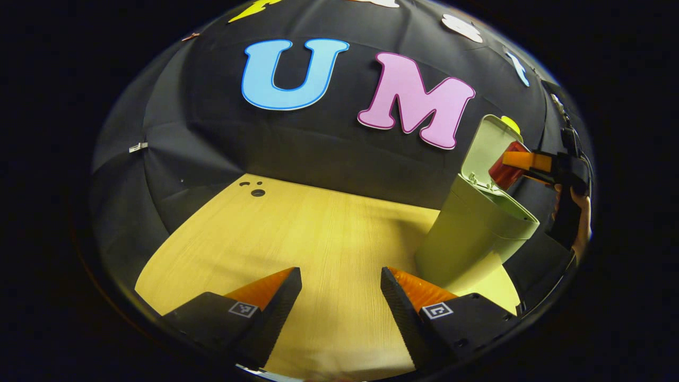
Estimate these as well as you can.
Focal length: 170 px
Operator: Estimate how far point 263,255 lies from point 256,181 in the physical scene. No need to be exact.
Robot: 0.42 m
Operator: I need the actual distance from point 228,262 to point 311,159, not the on-screen one. No need to be exact.
Robot: 0.45 m
Operator: From the camera, how far is point 256,181? No need to be exact.
Robot: 0.66 m
